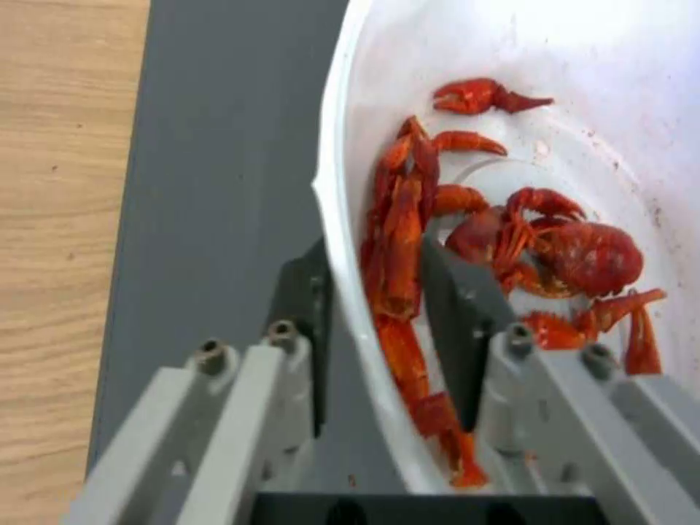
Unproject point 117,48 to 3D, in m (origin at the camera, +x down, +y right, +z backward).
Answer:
(-0.102, -0.148, -0.224)

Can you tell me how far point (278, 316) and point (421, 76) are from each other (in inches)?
5.39

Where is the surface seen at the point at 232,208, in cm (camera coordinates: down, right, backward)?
(-2.2, -6.5, -19.8)

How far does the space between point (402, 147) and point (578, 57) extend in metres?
0.110

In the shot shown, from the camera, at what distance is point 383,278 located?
155 mm

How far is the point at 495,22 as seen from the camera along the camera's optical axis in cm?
19.6

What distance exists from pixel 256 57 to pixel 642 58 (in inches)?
8.68

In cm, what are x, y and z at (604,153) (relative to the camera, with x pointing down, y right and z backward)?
(-4.7, 15.0, -20.5)

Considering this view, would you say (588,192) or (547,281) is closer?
(547,281)

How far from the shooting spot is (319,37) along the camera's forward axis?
23.8cm

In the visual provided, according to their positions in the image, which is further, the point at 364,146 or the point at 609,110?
the point at 609,110

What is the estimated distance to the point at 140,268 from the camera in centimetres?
18.4

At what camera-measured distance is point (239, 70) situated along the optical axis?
22.5 cm

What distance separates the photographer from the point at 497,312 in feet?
0.294

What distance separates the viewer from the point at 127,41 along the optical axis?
22.6cm

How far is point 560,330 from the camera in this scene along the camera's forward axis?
163 millimetres

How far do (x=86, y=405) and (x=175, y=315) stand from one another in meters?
0.048

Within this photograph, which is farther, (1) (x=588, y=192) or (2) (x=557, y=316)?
(1) (x=588, y=192)

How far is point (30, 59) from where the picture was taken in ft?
0.708

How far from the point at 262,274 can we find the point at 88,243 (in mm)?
93

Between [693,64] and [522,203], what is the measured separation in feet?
0.327
